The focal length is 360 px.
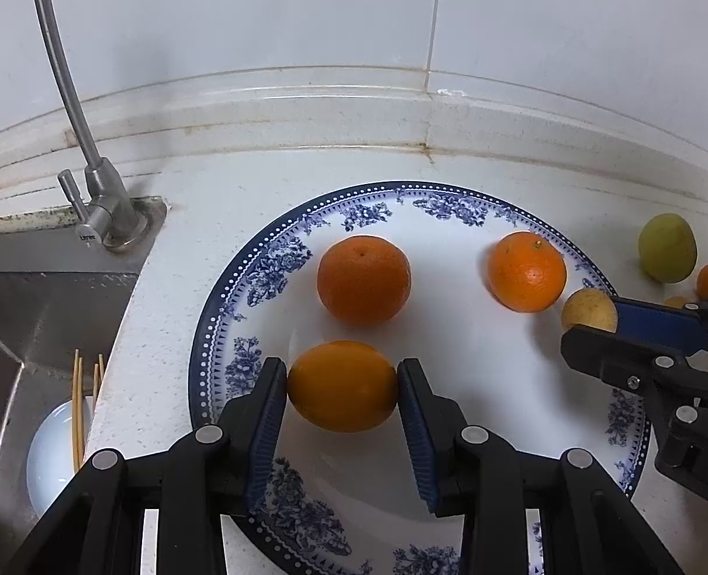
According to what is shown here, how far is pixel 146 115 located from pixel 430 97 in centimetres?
22.0

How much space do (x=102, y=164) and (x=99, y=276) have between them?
0.074 meters

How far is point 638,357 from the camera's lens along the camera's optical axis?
9.1 cm

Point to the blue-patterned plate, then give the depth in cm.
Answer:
(428, 564), 9.5 cm

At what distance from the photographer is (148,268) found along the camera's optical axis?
0.599ft

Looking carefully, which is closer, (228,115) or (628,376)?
(628,376)

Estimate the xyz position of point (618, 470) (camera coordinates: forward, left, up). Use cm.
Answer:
(11.0, -11.5, -8.0)

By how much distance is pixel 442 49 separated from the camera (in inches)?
8.32

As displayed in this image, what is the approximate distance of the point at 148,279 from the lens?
17.8 cm

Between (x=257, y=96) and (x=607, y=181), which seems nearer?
(x=257, y=96)

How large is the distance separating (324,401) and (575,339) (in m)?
0.097

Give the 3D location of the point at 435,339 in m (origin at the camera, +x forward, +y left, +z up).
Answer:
(0.159, -0.037, -0.024)

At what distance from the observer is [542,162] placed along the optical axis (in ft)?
0.873

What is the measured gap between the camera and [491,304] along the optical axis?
17.1 cm

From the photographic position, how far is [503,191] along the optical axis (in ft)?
0.781

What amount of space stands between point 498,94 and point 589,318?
0.199 metres

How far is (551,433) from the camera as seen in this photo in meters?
0.131

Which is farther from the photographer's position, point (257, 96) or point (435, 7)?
point (257, 96)

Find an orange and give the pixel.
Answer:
(342, 385)
